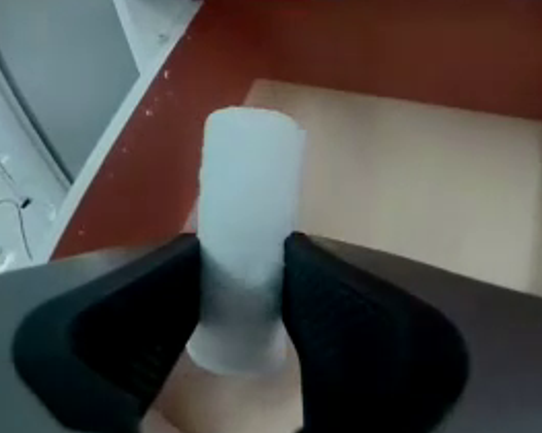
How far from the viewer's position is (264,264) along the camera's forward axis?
0.11 meters

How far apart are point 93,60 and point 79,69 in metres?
0.03

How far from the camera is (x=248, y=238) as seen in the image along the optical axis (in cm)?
10.7

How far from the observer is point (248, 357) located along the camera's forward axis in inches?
5.05

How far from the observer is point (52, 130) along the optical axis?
465 millimetres

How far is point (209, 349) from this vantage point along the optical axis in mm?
127

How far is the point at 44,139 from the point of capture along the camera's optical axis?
0.47 metres

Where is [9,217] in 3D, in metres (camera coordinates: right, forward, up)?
(-0.887, 0.911, -0.077)

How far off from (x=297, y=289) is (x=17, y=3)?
1.737ft

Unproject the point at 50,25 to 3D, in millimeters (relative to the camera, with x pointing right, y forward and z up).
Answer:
(-359, 358, 274)

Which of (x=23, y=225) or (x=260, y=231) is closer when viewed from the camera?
(x=260, y=231)

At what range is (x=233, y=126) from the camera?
96 millimetres

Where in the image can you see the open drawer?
(413, 165)

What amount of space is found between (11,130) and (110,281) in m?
0.55

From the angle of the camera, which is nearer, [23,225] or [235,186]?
[235,186]

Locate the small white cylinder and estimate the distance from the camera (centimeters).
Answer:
[252, 209], 10.4 centimeters

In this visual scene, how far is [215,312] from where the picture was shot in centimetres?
11.9
